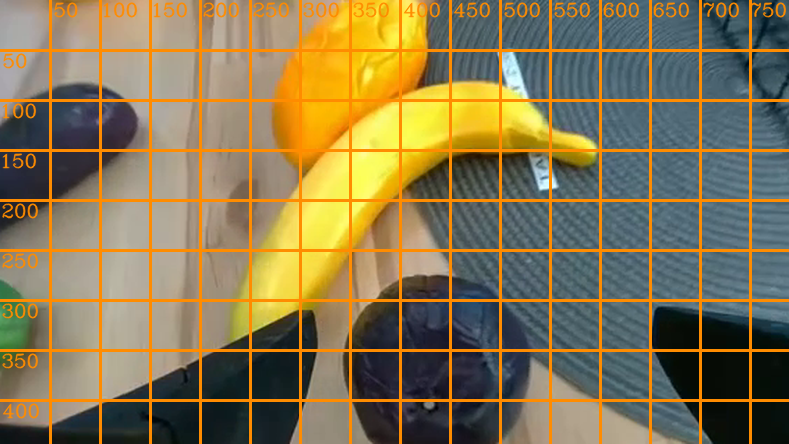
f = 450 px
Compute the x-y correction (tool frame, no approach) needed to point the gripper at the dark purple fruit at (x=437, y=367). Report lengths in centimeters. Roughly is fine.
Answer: left: 1 centimeter, down: 3 centimeters
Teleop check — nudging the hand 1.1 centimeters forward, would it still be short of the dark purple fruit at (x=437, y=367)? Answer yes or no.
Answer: yes
